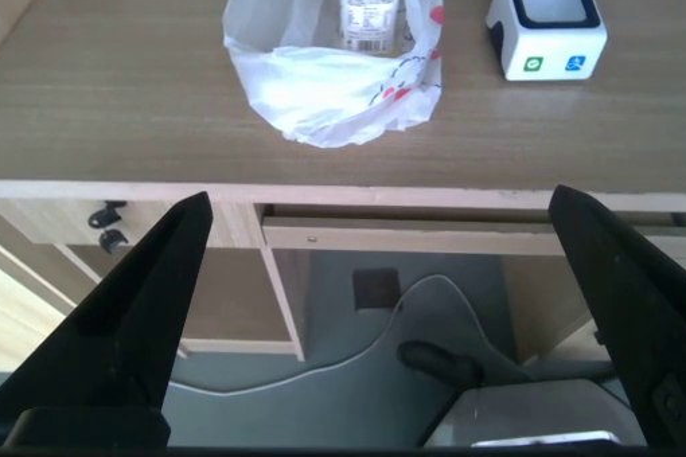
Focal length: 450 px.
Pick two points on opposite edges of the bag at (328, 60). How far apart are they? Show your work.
Physical span ≈ 21.1 cm
Edges: (232, 60), (440, 60)
Apparent span = 440 − 232 = 208 px
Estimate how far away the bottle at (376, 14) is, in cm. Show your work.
Physical span ≈ 5.8 cm
Edges: (340, 14), (397, 14)
Apparent span = 397 − 340 = 57 px
Distance from the camera = focal length × physical span ÷ apparent span = 450 × 5.8 ÷ 57 = 45.8 cm
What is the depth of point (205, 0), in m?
0.577
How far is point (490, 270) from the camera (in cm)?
113.3
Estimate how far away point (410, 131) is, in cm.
44.7
